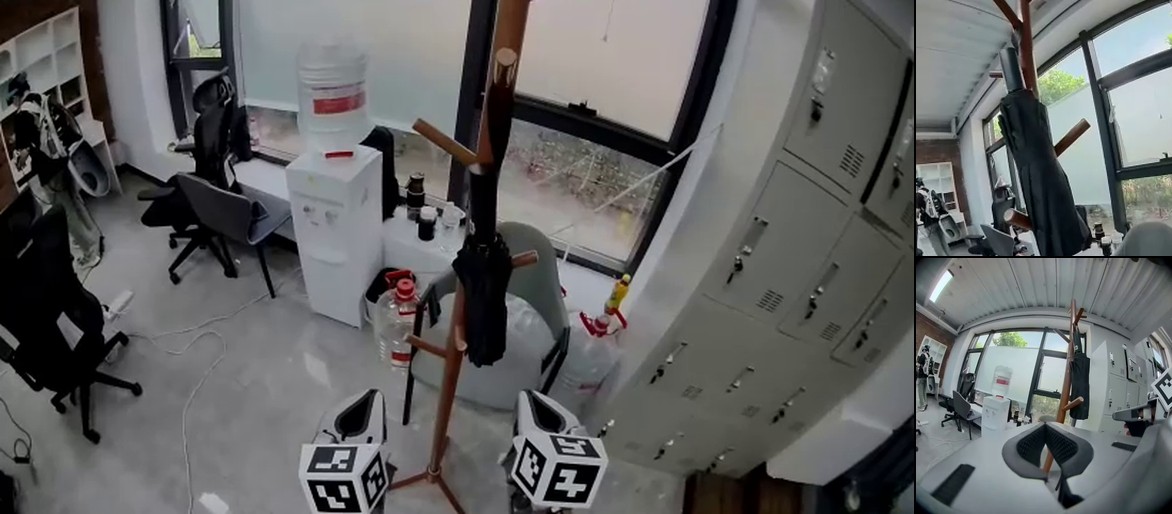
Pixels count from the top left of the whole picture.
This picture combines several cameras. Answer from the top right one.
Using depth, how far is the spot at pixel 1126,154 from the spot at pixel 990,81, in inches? 86.0
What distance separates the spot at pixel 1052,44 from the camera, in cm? 187.7
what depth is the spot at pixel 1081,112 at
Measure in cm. 164.0
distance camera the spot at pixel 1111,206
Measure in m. 1.164
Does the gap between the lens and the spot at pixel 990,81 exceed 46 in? yes
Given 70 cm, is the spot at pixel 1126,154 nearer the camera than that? no
